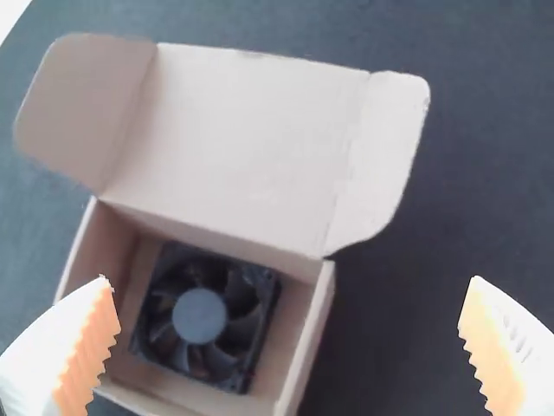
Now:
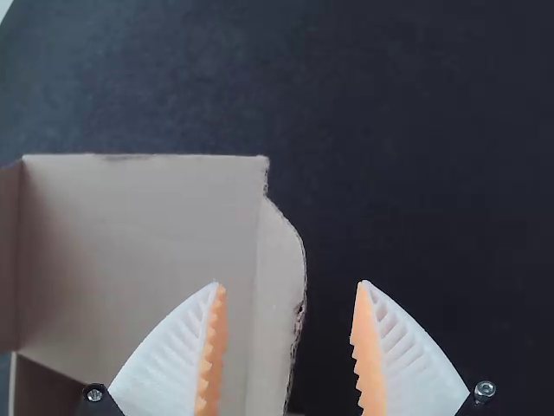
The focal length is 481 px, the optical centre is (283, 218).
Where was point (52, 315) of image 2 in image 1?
[152, 164]
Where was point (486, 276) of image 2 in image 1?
[474, 207]
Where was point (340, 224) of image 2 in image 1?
hidden
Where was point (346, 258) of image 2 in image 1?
hidden
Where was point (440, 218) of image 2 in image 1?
[444, 163]
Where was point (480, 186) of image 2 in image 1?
[474, 147]
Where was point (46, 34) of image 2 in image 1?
out of view
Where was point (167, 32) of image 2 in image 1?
out of view
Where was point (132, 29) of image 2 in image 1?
out of view
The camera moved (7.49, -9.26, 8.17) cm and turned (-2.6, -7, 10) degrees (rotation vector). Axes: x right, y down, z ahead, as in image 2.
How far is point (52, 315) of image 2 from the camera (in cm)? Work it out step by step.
Same point in image 1: (152, 164)
Lens distortion: too large to triangulate
Depth ≈ 23.6 cm
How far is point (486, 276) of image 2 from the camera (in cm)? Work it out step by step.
Same point in image 1: (474, 207)
Lens distortion: too large to triangulate
Depth ≈ 26.9 cm
